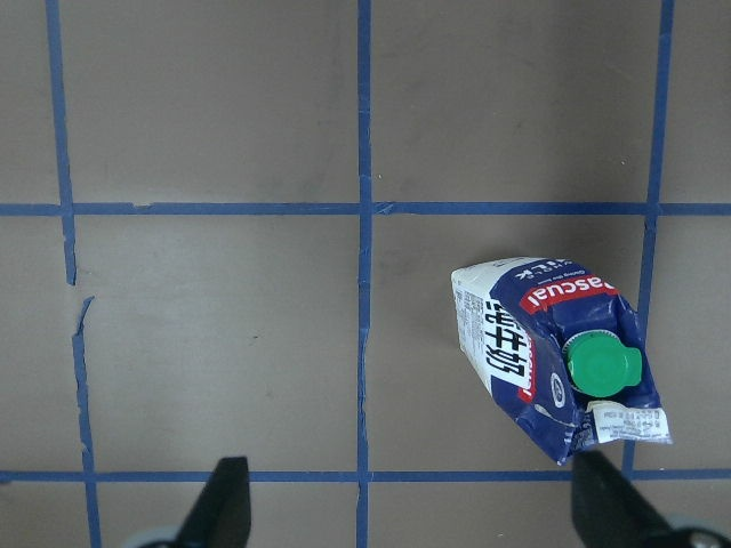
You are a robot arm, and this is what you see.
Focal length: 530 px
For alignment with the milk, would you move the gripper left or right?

Right

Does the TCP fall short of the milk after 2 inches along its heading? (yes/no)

Yes

